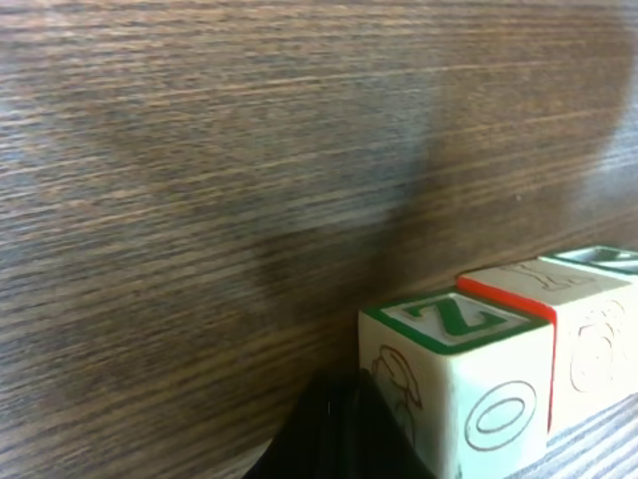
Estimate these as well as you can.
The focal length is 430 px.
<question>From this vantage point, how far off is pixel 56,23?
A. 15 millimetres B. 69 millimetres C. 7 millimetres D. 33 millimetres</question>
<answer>B</answer>
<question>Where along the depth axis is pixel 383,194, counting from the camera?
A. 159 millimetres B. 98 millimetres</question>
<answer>B</answer>
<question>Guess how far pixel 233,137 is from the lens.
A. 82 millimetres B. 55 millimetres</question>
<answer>A</answer>
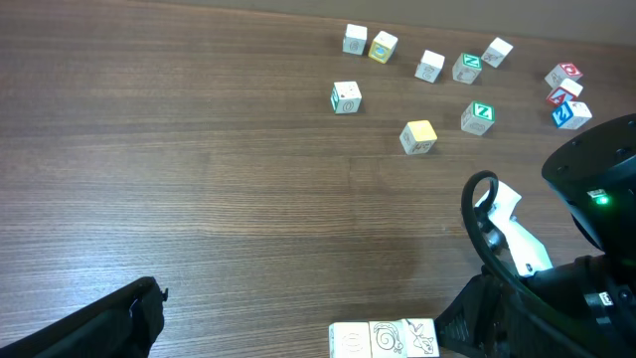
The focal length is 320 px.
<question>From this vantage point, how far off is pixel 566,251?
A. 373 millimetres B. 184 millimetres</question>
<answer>A</answer>
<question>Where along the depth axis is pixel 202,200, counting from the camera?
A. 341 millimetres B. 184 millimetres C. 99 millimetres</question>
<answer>A</answer>
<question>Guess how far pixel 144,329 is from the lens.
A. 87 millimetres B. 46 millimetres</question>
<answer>A</answer>
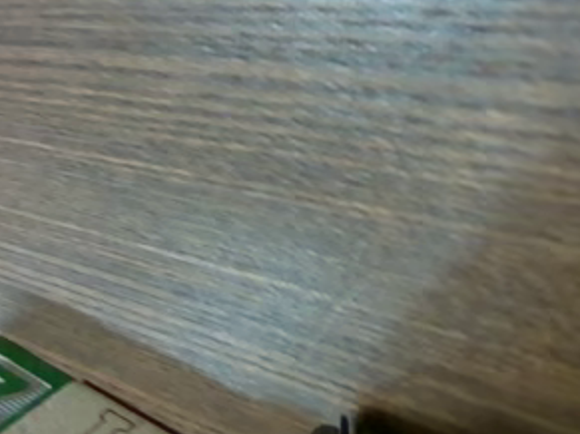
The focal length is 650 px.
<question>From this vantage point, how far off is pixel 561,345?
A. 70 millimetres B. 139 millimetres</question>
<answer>A</answer>
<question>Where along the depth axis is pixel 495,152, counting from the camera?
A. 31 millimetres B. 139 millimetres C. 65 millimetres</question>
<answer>C</answer>
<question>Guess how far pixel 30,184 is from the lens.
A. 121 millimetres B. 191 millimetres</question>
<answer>A</answer>
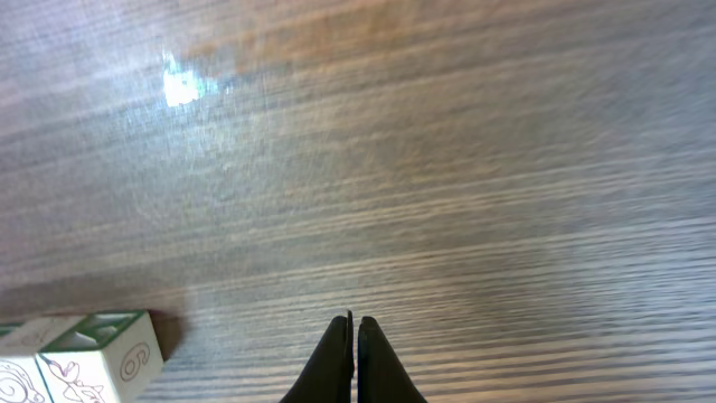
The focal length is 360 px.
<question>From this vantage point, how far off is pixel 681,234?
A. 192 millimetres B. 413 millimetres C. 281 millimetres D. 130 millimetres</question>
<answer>D</answer>
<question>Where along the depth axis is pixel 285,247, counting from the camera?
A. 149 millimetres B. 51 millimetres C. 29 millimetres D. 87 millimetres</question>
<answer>A</answer>
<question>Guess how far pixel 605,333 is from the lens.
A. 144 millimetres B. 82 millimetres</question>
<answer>A</answer>
